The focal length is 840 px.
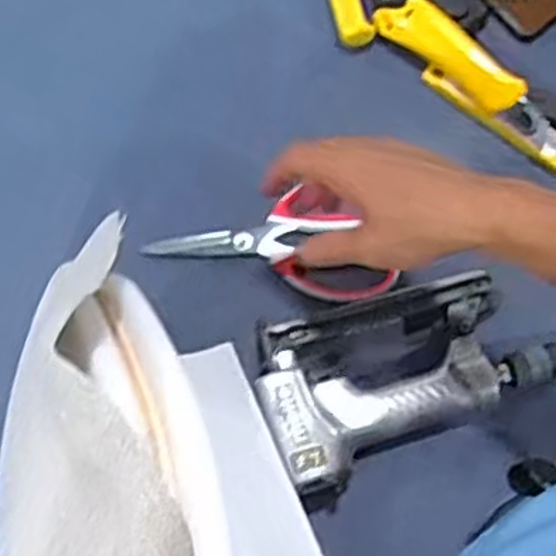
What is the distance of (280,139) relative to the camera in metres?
0.72

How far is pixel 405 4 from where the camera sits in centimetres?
68.0

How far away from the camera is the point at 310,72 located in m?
0.71

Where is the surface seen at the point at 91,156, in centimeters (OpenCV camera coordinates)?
(-15.9, -10.2, 72.8)

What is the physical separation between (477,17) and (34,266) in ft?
1.37

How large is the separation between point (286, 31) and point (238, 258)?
0.20 meters

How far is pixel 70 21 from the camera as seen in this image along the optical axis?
701 millimetres

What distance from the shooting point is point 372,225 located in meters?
0.48

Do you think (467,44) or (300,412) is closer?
(300,412)

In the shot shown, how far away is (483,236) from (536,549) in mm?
164

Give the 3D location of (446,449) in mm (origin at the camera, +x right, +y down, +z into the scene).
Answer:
(123, 126, 609)

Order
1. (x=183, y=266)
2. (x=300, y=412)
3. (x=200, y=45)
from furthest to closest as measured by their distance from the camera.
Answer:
(x=200, y=45), (x=183, y=266), (x=300, y=412)

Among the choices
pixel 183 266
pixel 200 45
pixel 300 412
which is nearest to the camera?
pixel 300 412

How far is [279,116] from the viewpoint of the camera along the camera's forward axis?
718mm

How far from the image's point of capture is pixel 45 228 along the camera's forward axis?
0.71 m

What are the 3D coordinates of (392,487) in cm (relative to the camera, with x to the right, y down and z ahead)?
(8.4, 15.4, 60.7)

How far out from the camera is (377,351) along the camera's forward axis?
24.83 inches

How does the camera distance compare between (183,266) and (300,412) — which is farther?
(183,266)

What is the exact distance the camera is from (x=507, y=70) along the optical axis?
668mm

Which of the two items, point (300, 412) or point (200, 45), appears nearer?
point (300, 412)

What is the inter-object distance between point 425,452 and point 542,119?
27.4cm

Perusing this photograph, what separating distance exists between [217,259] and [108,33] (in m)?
0.21

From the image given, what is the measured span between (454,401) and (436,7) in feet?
1.01
